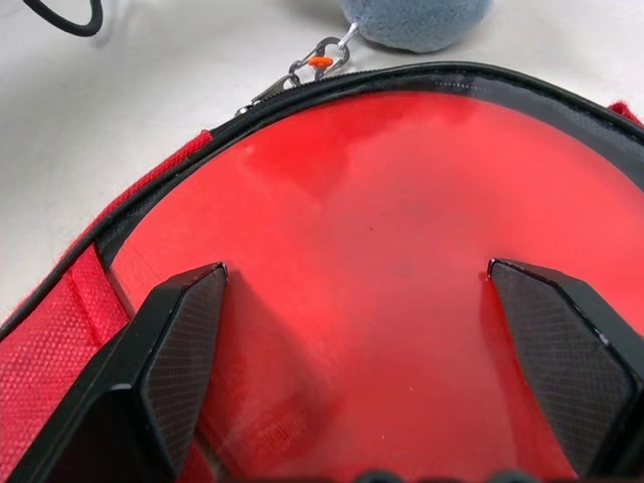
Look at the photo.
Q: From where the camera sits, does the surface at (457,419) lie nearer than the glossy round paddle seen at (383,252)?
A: yep
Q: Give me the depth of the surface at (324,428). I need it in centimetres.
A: 8.9 cm
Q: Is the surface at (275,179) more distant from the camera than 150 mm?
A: nope
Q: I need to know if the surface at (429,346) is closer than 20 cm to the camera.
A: yep
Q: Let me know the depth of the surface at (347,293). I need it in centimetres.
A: 10.4 cm
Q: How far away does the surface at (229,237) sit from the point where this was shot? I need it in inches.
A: 4.4 in
